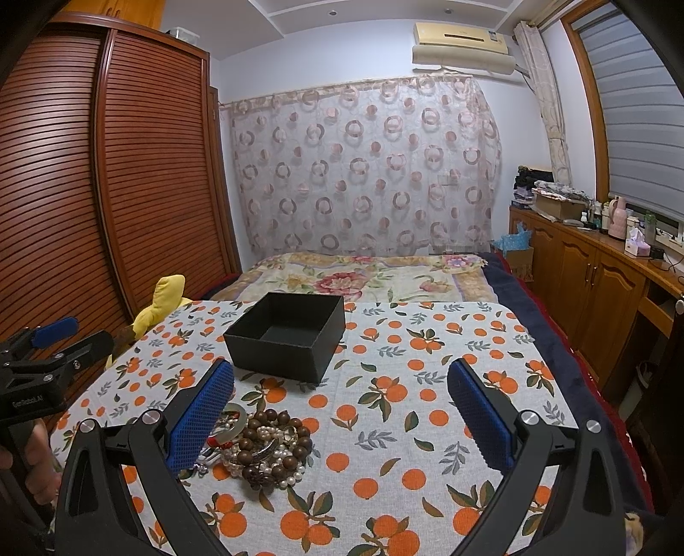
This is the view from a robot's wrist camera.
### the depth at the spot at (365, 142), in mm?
It's 1895mm away.

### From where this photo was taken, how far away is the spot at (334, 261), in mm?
The depth is 1547mm.

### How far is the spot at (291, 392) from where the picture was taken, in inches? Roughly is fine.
Approximately 12in.

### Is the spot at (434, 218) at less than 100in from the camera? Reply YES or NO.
YES

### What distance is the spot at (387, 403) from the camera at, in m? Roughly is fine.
0.27m from the camera.

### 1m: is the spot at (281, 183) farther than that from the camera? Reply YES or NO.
YES

